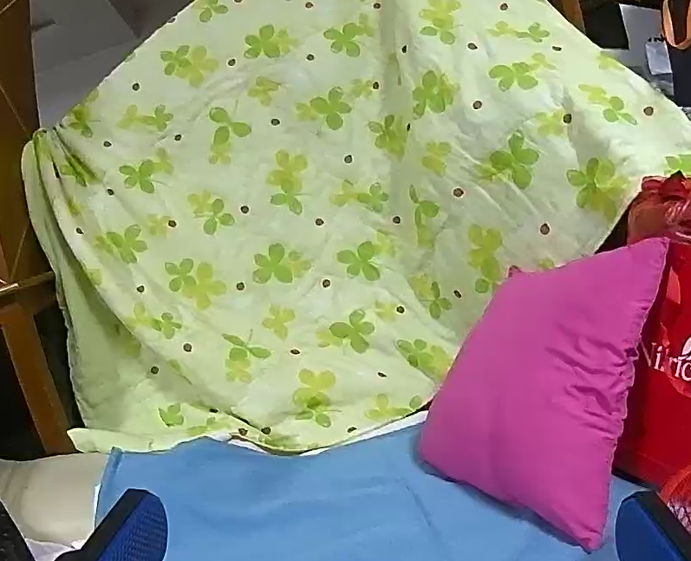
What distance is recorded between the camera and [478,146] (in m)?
0.97

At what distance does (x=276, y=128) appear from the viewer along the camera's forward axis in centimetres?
122.5

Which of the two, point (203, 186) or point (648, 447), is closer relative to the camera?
point (648, 447)

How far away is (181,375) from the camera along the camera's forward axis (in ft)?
3.59

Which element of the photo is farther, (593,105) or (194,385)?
(194,385)

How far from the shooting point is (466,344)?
830mm

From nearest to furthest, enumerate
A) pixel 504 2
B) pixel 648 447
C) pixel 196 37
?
pixel 648 447 → pixel 504 2 → pixel 196 37

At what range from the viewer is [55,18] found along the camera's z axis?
10.829 feet

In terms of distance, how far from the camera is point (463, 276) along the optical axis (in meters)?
1.08

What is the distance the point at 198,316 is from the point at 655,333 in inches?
36.08

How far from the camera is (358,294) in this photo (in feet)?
4.03

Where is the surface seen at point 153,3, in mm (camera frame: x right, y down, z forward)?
(-1614, -2338, 3817)

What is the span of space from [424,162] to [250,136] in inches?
16.79

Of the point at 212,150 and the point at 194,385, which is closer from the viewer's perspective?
the point at 194,385

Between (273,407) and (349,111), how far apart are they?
0.70 metres

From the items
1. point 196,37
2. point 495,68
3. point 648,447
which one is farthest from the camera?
point 196,37

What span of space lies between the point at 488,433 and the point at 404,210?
2.088ft

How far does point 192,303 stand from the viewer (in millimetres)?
1175

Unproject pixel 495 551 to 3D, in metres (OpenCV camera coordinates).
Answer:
(0.182, 0.329, 0.574)

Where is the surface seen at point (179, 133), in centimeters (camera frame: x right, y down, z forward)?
(-39.9, -35.8, 120.3)

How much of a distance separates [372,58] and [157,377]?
921mm

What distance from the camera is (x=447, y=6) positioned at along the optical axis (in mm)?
1067

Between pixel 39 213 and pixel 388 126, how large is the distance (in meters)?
0.86
